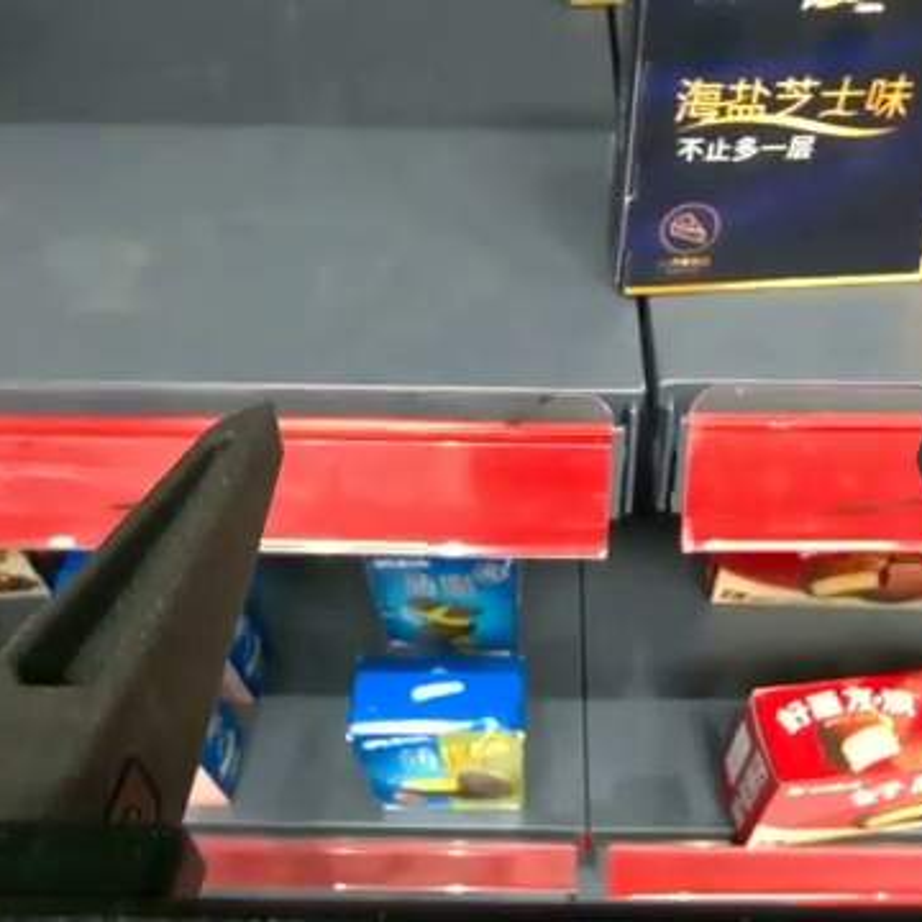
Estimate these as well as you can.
From the camera's view, compared with the red wafer box at (x=872, y=754), is the dark blue cracker box at (x=439, y=708) right or left?
left
With the gripper camera view in mind, would the dark blue cracker box at (x=439, y=708) be wider than 5 cm? Reply YES or NO.
YES
